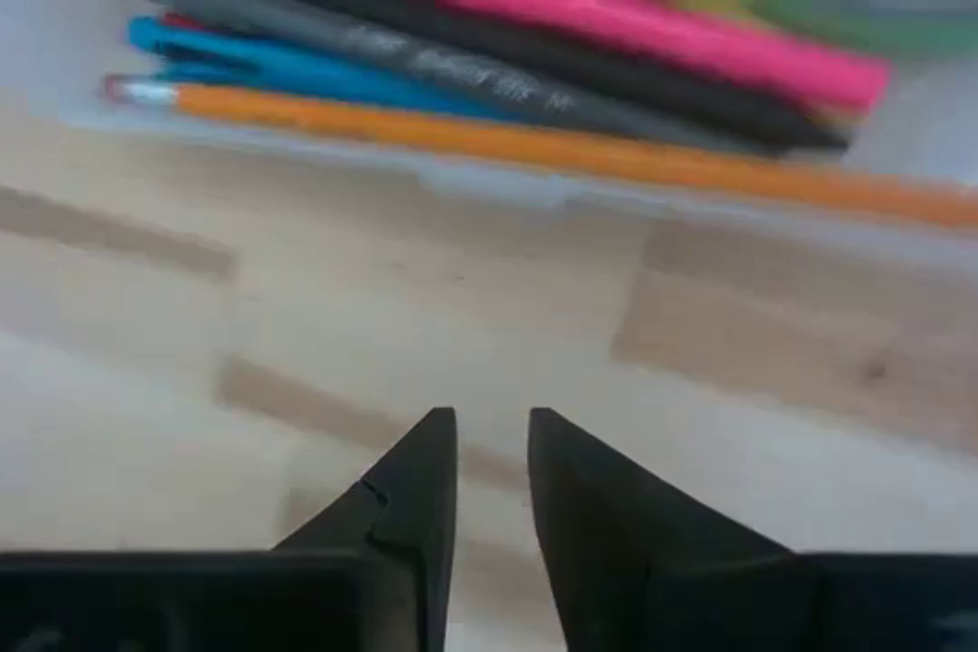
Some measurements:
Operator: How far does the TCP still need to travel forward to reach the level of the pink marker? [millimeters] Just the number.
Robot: 19
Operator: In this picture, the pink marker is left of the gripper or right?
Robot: right
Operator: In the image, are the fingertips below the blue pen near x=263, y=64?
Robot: yes
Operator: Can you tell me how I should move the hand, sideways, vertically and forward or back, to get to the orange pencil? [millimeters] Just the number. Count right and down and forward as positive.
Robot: 11, -48, 18
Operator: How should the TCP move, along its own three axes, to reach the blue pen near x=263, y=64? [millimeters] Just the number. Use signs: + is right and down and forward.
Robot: -47, -65, 39
